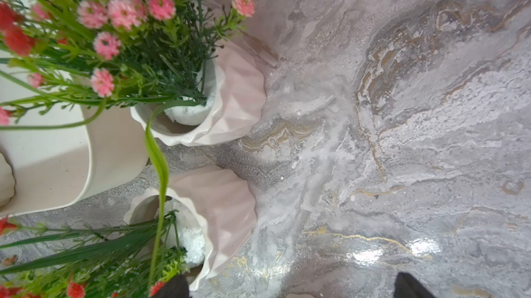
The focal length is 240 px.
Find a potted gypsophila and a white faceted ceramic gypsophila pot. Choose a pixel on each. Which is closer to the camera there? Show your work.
Potted gypsophila: pixel (120, 22), depth ≈ 8.6 cm
White faceted ceramic gypsophila pot: pixel (234, 77), depth ≈ 17.5 cm
Comparison: 8.6 < 17.5
Closer to the camera: potted gypsophila
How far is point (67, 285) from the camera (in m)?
0.134
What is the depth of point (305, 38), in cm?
22.2
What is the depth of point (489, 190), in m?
0.197
